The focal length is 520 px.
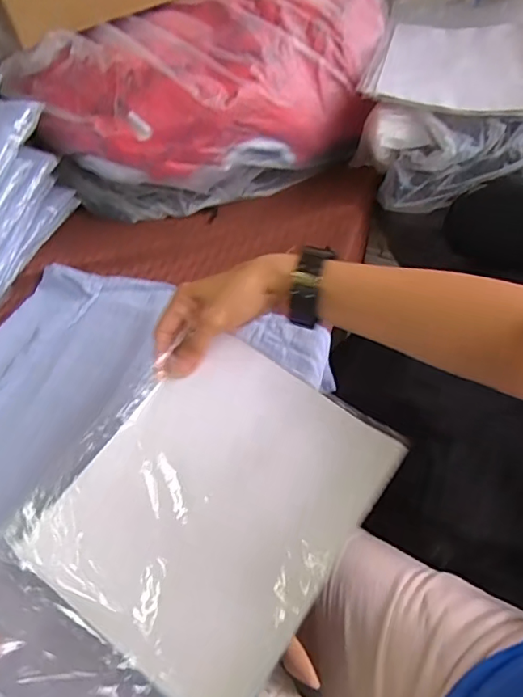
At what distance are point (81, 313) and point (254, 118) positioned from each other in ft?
1.098

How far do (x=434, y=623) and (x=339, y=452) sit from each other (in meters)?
0.202

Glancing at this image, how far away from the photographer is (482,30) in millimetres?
811

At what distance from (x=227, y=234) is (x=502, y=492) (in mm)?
465

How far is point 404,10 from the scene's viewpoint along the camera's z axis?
0.869m

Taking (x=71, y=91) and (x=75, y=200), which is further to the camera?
(x=75, y=200)

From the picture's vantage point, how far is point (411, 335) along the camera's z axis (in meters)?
0.434

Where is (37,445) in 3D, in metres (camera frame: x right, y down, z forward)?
(-0.239, 0.104, 0.547)

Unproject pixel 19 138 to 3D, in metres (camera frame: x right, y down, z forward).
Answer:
(-0.299, -0.260, 0.624)

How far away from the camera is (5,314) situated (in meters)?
0.688

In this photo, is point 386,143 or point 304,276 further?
point 386,143

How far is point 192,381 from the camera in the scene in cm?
45.9

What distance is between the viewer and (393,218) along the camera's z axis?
0.767 m

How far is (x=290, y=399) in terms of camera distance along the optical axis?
46.3 cm

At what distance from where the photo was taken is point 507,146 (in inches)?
27.02

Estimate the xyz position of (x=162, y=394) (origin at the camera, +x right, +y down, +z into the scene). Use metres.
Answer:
(-0.087, 0.040, 0.453)

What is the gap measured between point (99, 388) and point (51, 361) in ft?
0.238

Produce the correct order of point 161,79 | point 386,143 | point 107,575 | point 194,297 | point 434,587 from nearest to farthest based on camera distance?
point 107,575, point 194,297, point 434,587, point 161,79, point 386,143

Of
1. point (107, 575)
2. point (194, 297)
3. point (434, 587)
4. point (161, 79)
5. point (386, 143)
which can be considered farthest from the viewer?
point (386, 143)

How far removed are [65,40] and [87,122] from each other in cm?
11.5

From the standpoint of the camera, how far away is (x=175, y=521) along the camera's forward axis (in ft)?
1.364

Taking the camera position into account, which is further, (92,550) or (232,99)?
(232,99)

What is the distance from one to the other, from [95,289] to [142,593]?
1.353ft
